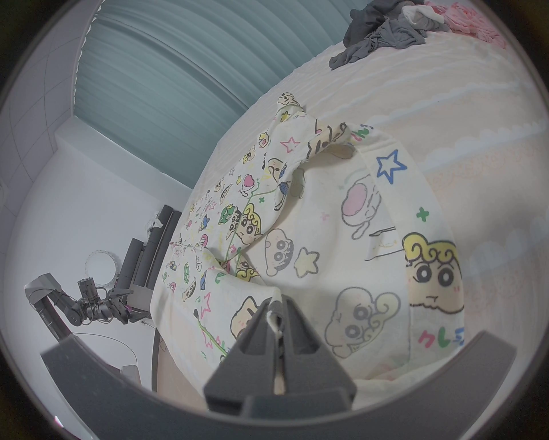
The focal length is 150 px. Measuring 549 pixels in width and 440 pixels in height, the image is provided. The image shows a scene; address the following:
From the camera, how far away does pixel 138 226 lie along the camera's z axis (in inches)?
65.42

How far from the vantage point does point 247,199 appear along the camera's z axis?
226 millimetres

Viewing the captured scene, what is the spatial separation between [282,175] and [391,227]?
4.11 inches

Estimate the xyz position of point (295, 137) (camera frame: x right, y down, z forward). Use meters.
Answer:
(0.029, -0.109, 0.177)

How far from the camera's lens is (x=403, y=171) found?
0.254 ft

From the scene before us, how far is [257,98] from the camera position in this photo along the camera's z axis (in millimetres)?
1147

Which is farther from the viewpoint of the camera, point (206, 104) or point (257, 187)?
point (206, 104)

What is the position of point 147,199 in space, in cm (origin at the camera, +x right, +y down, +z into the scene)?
(-183.2, -29.5, 171.1)

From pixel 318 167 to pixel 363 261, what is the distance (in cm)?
8.9

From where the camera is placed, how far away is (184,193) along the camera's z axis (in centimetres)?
214.4

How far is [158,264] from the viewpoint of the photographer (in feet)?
5.201

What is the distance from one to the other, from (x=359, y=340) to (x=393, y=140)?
0.137 meters

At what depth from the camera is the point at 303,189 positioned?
0.148m

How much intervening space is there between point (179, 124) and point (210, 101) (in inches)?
19.27

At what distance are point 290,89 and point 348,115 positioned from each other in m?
0.477

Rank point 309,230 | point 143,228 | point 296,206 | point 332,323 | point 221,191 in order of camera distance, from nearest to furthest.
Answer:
point 332,323, point 309,230, point 296,206, point 221,191, point 143,228

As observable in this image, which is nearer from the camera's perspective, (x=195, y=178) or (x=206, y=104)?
(x=206, y=104)

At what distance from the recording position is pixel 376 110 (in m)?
0.128

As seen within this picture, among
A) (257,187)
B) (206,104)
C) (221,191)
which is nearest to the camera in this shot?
(257,187)

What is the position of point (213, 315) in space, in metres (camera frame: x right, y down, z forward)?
(-0.055, 0.086, 0.113)

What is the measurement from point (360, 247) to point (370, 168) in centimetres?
6.5

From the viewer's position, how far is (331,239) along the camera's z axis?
0.103 m

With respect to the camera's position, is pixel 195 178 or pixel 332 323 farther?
pixel 195 178
